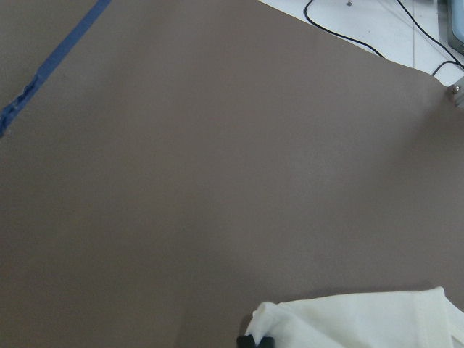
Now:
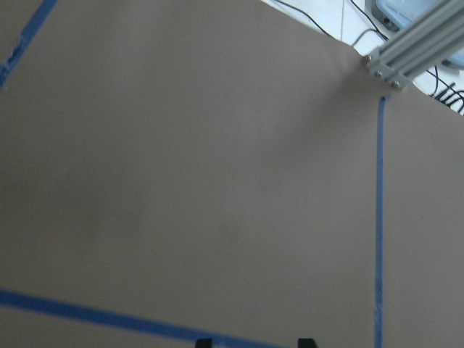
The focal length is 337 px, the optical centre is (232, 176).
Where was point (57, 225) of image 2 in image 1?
[42, 304]
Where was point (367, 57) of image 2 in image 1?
[453, 87]
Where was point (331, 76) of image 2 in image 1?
[408, 111]
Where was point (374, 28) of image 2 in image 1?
[453, 60]
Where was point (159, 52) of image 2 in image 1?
[193, 87]
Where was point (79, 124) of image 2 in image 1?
[88, 172]
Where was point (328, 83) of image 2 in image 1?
[404, 119]
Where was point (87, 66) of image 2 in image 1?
[107, 104]
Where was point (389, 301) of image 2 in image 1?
out of view
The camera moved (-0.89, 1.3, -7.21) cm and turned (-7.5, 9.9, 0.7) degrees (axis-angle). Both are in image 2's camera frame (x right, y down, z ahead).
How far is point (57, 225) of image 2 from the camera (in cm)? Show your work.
Same point in image 1: (42, 304)
Lens distortion: small
Corrected for the turn = (42, 304) rotated by (7.5, -9.9, -0.7) degrees = (-32, 271)
Shift in x = -32 - 57 = -89 px
Pixels from centre = -32 - 232 = -264 px
Depth = (focal length × move right - pixels from centre × move ahead) / shift = (337 × (-0.89) - (-264) × (-7.21)) / (-89) = (-299.93 - 1903.44) / (-89) = -2203.37 / (-89) = 24.8 cm
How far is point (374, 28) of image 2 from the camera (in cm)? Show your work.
Same point in image 1: (453, 60)
Lens distortion: small
Corrected for the turn = (453, 60) rotated by (7.5, -9.9, -0.7) degrees = (385, 19)
Shift in x = 385 - 374 = 11 px
Pixels from centre = 385 - 232 = 153 px
Depth = (focal length × move right - pixels from centre × move ahead) / shift = (337 × (-0.89) - 153 × (-7.21)) / 11 = (-299.93 - (-1103.13)) / 11 = 803.2 / 11 = 73.0 cm
